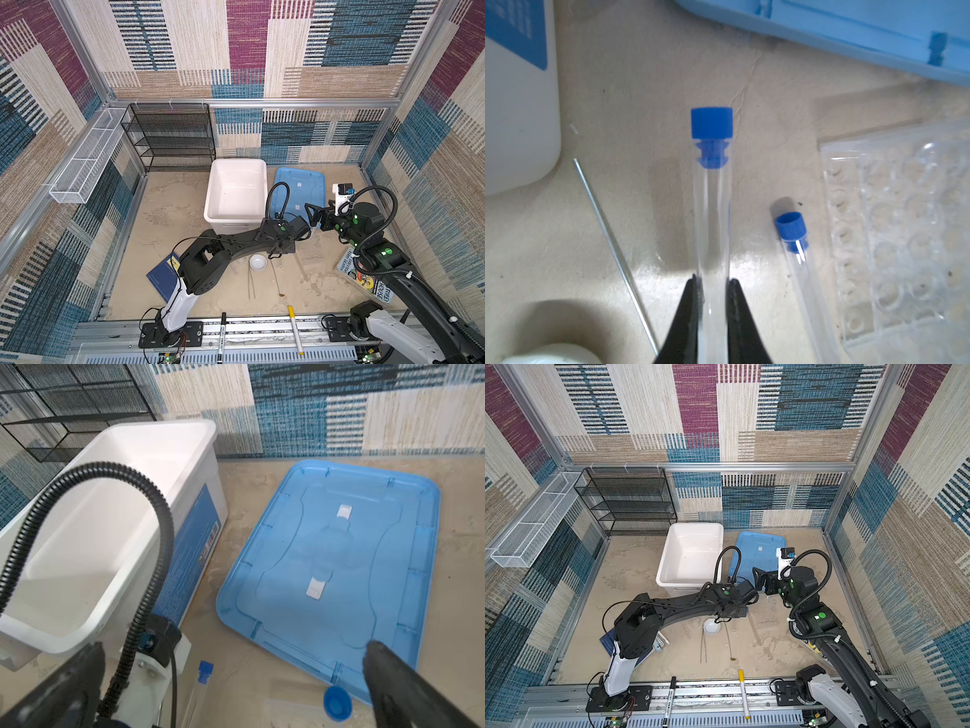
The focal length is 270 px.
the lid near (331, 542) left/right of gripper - Right.
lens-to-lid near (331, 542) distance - 16.1 inches.
